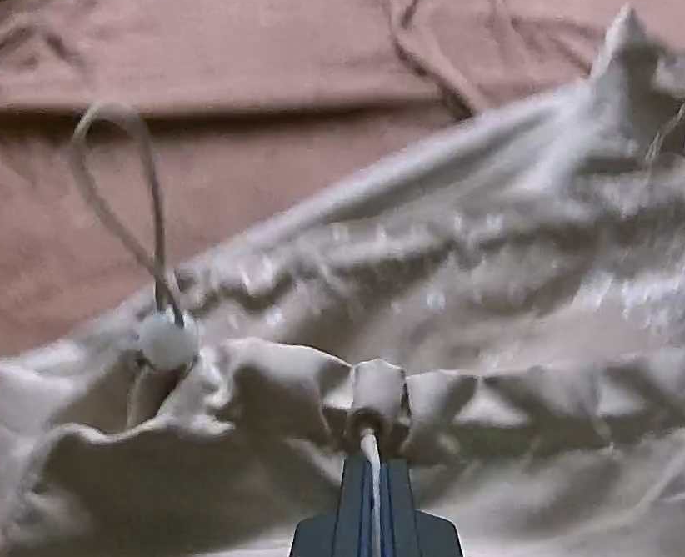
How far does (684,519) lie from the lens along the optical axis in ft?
0.360

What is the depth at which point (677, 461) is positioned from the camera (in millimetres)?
121

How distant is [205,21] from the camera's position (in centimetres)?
27.7

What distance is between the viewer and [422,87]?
8.77 inches

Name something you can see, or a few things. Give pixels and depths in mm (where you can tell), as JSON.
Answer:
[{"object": "beige garment", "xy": [659, 512], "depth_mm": 113}, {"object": "cord stopper", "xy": [167, 342]}]

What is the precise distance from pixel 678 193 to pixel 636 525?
0.131m

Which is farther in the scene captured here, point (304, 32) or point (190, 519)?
point (304, 32)

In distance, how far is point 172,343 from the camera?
12.9 cm

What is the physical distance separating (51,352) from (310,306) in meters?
0.091

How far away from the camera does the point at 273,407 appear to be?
0.394ft

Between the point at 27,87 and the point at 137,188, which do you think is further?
the point at 27,87

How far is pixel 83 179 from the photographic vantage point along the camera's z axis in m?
0.208

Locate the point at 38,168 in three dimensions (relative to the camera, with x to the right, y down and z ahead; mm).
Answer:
(-147, -57, 215)

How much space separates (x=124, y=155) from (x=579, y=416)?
20.8cm

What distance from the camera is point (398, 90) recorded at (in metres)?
0.221

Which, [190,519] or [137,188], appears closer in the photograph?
[190,519]

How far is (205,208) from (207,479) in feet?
0.363

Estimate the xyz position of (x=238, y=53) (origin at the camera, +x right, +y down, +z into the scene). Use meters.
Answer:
(-0.056, -0.121, 0.253)
